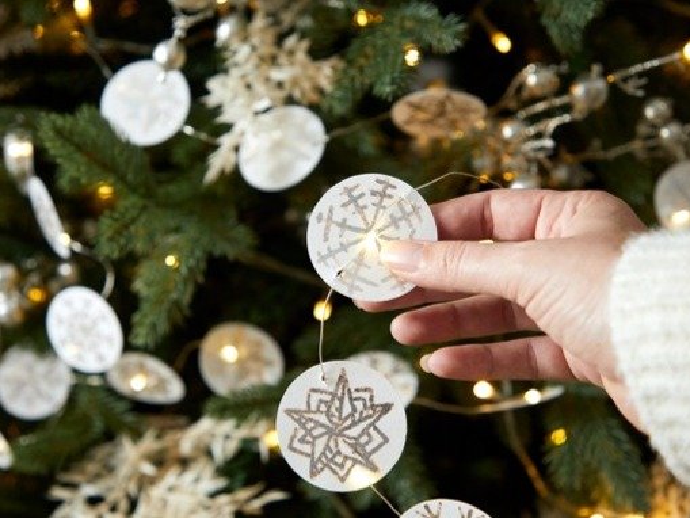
The distance between the camera and the circular ornament near (340, 426) comes out to 695 mm.
The distance between the camera and the surface at (454, 282) comes out to 676 mm.
The distance between the camera and the surface at (312, 22) comes out to 904 mm.
The distance between the camera and the surface at (656, 369) comes out to 628 mm.
The distance between the camera and the surface at (663, 341) comes out to 626 mm.
The circular ornament near (340, 426) lies at a distance from the surface at (312, 22) of about 302 mm.
